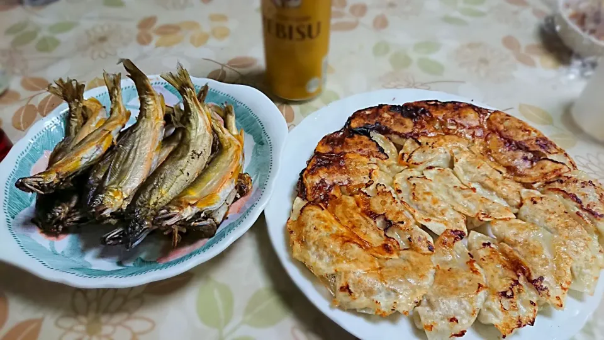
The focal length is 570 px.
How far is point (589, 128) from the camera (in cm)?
56.7
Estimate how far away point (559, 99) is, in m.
0.61
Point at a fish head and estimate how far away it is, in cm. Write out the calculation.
Pixel: (39, 182)
Opposite edges: (15, 186), (59, 181)
Span in the image = sqrt((59 - 15)^2 + (186 - 181)^2) = 44 px
Actual span ≈ 3.2 cm
Distance from the camera = focal length * actual span / span in the image = 570 * 3.2 / 44 = 41.5 cm
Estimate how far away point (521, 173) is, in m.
0.47
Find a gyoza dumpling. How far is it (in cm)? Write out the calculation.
Pixel: (362, 257)
Opposite edges: (289, 220), (426, 291)
Span in the image = sqrt((426 - 289)^2 + (291 - 220)^2) = 154 px
Actual span ≈ 11.1 cm
Distance from the camera = focal length * actual span / span in the image = 570 * 11.1 / 154 = 41.1 cm
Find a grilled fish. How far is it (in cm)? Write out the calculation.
Pixel: (175, 162)
Opposite edges: (129, 247), (194, 87)
Span in the image = sqrt((194 - 129)^2 + (247 - 87)^2) = 173 px
Actual span ≈ 13.3 cm
Distance from the camera = focal length * actual span / span in the image = 570 * 13.3 / 173 = 43.8 cm
